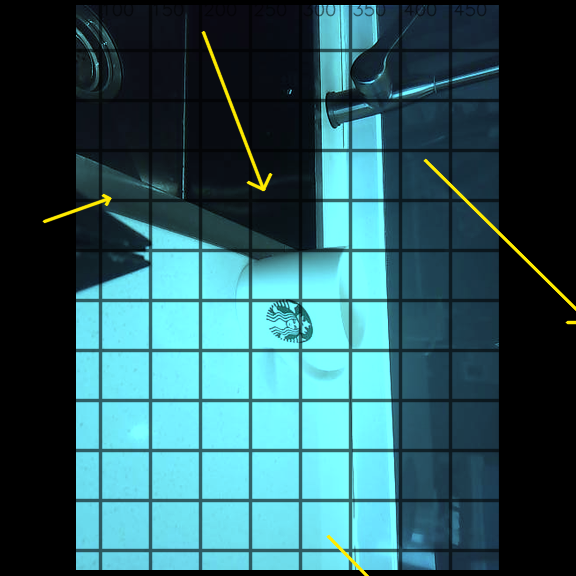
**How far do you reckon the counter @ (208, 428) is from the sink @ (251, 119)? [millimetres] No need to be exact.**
403

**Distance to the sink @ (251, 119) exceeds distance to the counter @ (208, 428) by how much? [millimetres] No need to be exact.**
244

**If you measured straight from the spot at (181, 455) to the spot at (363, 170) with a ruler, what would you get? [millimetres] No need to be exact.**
491

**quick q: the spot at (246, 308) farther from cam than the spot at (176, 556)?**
yes

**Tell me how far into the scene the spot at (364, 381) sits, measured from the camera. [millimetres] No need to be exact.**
571

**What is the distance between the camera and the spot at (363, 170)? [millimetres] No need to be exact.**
609

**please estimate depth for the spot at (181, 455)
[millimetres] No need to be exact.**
256

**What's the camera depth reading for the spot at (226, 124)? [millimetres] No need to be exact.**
542

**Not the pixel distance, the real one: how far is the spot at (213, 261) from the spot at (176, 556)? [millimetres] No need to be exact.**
192

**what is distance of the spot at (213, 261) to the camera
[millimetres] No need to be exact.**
299

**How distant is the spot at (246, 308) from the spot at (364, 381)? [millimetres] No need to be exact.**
310

